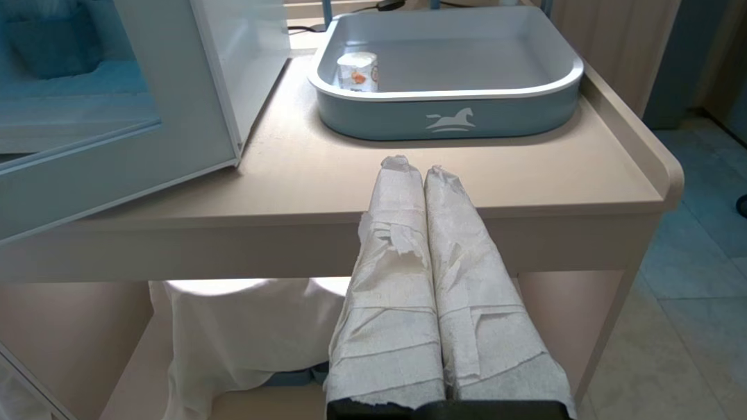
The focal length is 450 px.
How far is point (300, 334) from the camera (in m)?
0.745
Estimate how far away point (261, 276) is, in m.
0.517
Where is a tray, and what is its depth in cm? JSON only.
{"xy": [481, 67], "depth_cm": 70.4}
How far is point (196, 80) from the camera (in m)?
0.429
